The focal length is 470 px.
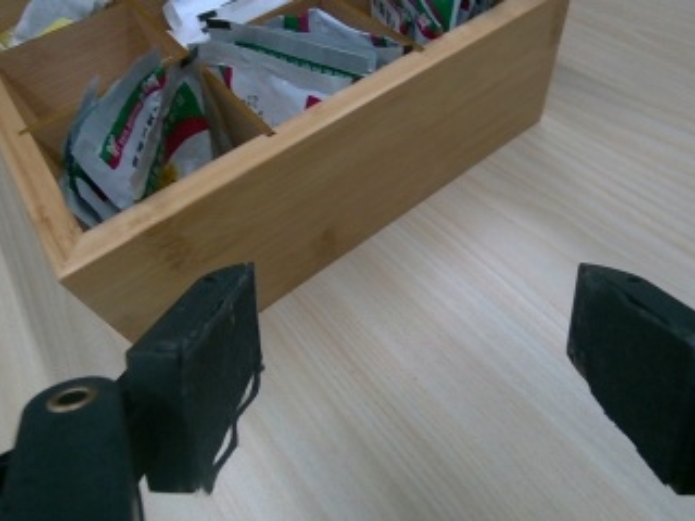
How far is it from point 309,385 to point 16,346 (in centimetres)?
13.6

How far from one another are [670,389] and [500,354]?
12.0cm

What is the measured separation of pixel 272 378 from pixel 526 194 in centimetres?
14.9

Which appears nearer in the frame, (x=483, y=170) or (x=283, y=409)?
(x=283, y=409)

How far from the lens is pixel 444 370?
0.185m

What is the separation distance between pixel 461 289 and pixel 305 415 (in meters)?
0.084

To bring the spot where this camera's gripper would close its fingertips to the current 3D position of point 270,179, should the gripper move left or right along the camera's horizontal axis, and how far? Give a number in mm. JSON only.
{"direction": "left", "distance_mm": 41}

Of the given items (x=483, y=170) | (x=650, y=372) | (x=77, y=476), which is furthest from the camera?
(x=483, y=170)

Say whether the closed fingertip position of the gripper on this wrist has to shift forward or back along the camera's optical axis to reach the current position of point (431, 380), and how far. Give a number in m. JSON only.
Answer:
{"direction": "forward", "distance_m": 0.071}

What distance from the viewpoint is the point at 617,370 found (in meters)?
0.080

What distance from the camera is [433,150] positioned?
0.699ft

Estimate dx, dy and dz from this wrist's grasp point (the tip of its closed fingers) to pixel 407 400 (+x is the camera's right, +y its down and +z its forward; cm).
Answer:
(0.8, 4.7, 6.8)

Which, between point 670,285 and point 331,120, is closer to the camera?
point 331,120

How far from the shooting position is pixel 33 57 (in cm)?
23.0

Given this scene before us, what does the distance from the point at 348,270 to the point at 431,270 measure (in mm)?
38

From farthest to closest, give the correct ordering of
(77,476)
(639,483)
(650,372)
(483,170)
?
1. (483,170)
2. (639,483)
3. (650,372)
4. (77,476)

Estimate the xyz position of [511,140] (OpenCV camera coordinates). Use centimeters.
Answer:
(9.0, -6.6, 25.3)

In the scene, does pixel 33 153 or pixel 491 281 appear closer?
pixel 33 153

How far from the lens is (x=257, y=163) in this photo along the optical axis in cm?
15.8

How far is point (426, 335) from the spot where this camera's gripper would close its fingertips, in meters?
0.088

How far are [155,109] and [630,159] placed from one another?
0.750ft

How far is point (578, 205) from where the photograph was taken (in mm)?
223

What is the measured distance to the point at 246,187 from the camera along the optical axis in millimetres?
161

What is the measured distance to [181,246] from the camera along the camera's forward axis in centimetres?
16.0

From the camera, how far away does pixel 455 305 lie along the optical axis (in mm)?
201

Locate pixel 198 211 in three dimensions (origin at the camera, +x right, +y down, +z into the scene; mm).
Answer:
(-48, -16, 155)

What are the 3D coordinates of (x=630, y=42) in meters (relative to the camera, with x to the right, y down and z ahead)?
(0.181, -0.140, 0.290)
